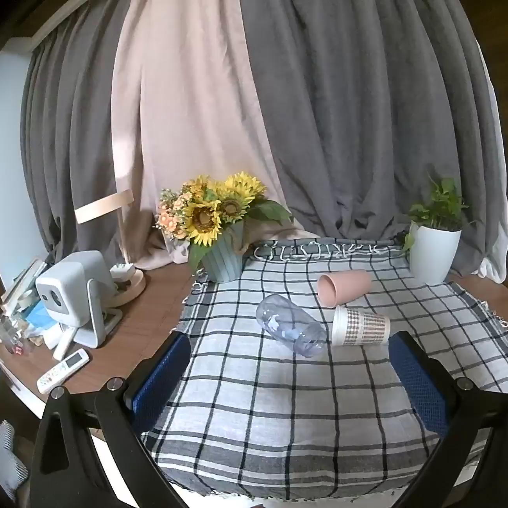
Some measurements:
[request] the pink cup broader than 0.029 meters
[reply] Yep
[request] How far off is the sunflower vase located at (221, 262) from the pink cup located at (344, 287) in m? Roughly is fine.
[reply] 0.31 meters
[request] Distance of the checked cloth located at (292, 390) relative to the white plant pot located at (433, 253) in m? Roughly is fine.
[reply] 0.45 meters
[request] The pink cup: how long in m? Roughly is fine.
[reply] 0.12 meters
